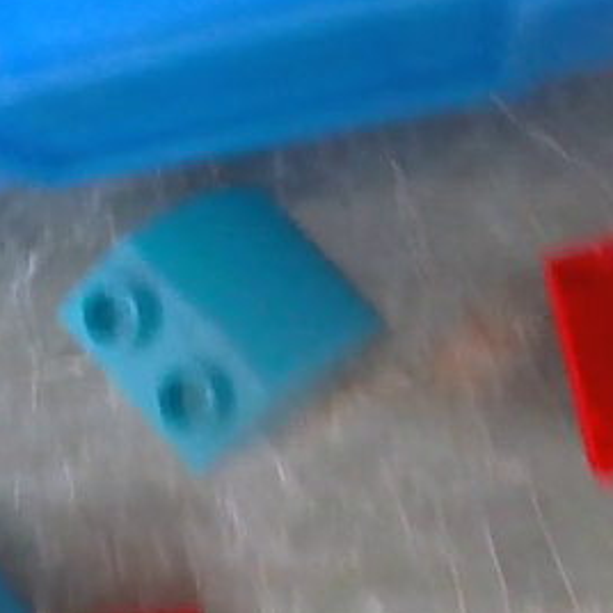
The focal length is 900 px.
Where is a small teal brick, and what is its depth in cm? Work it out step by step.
Location: (220, 328)
Edge pixels: (140, 229), (293, 401)
Apparent size = sqrt((293 - 140)^2 + (401 - 229)^2) = 230 px
Real size ≈ 3.3 cm
Distance = focal length * real size / apparent size = 900 * 3.3 / 230 = 12.9 cm
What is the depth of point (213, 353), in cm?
12.5
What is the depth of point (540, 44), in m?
0.106
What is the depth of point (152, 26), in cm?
9.7
